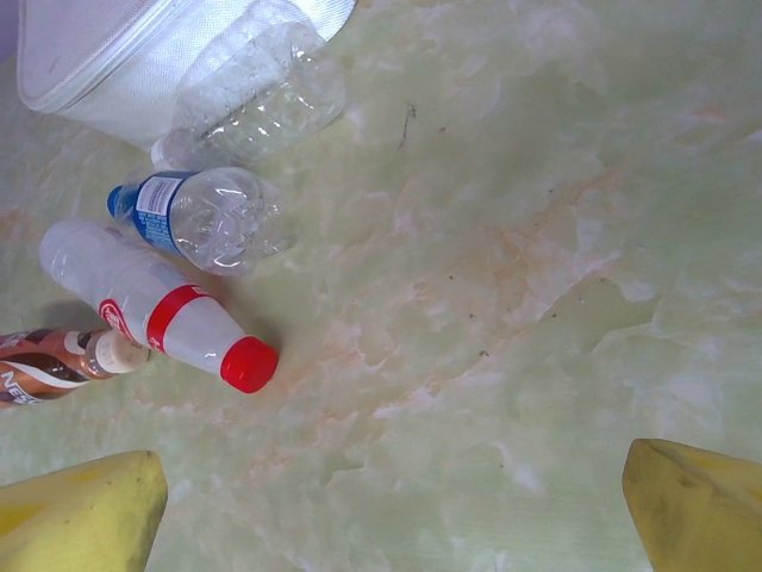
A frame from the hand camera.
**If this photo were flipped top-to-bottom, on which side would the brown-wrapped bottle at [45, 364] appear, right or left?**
left

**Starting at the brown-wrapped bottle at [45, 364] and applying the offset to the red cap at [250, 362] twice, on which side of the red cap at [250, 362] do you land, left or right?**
right

